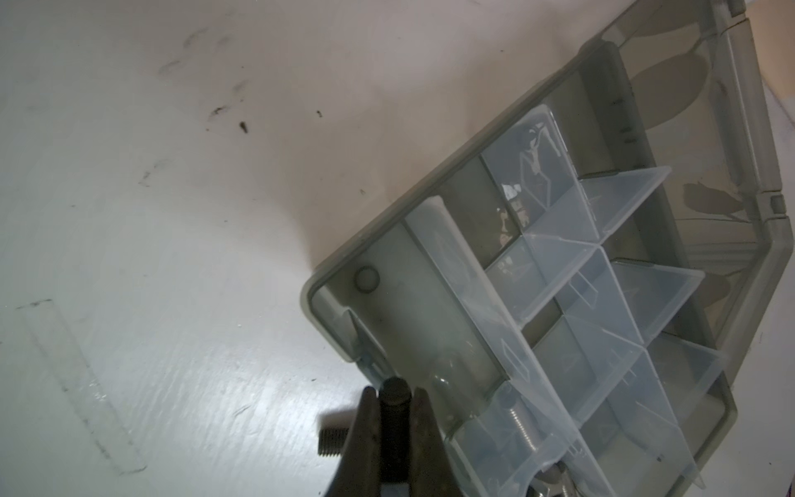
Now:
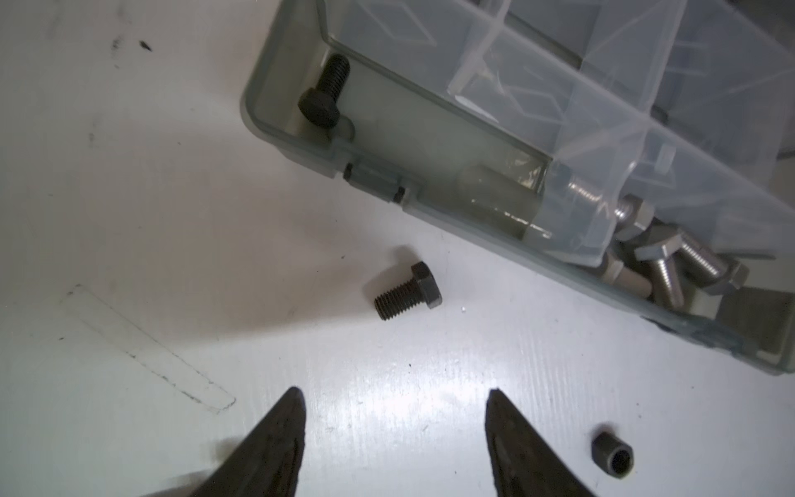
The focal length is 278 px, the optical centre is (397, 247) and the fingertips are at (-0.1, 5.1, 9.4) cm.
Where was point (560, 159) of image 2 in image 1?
[515, 385]
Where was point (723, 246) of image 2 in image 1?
out of view
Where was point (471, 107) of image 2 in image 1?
[470, 311]
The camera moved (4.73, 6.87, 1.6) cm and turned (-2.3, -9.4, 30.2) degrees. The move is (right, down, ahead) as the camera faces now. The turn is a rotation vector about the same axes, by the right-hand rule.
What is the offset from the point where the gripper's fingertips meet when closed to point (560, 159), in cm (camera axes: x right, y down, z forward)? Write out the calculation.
Match in image 1: (515, 385)
Lens distortion: small, but non-square pixels can throw off triangulation
Depth by eye: about 15.7 cm
Right of the camera: about 9.3 cm
Down from the camera: about -4.7 cm
From the fingertips = (right, down, depth) - fingertips = (9.3, -4.7, 15.7) - (-0.1, 5.1, 9.4) = (9.4, -9.8, 6.3) cm
Between the fingers? no
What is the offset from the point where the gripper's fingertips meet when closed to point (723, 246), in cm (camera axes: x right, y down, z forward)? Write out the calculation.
Match in image 1: out of view, so can't triangulate
Depth by eye: about 17.6 cm
Right of the camera = (x - centre x) * depth / focal length = (723 - 397) * 17.6 / 278 = 20.6 cm
Down from the camera = (y - centre y) * depth / focal length = (246 - 247) * 17.6 / 278 = -0.1 cm
From the fingertips = (right, down, depth) - fingertips = (20.6, -0.1, 17.6) - (-0.1, 5.1, 9.4) = (20.7, -5.2, 8.2) cm
Between the fingers? no
